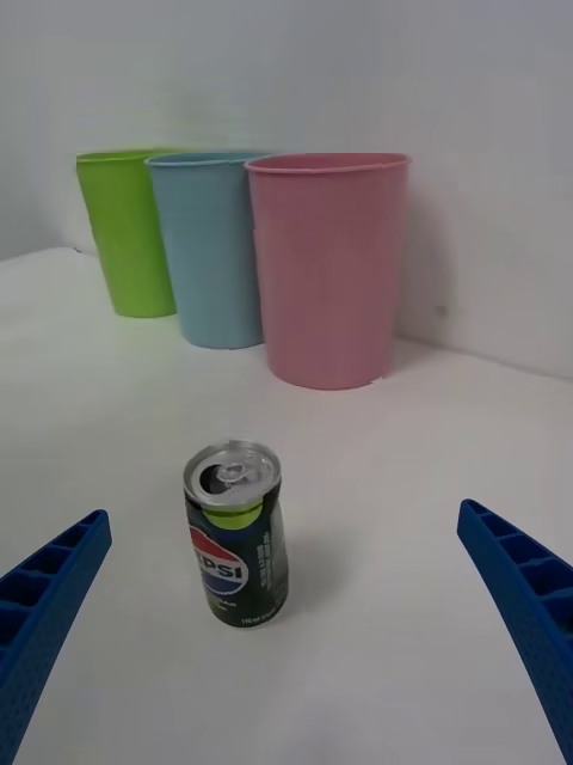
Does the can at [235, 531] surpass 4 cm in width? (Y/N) Y
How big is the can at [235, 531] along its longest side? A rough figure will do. 12 cm
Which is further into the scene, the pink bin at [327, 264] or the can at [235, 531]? the pink bin
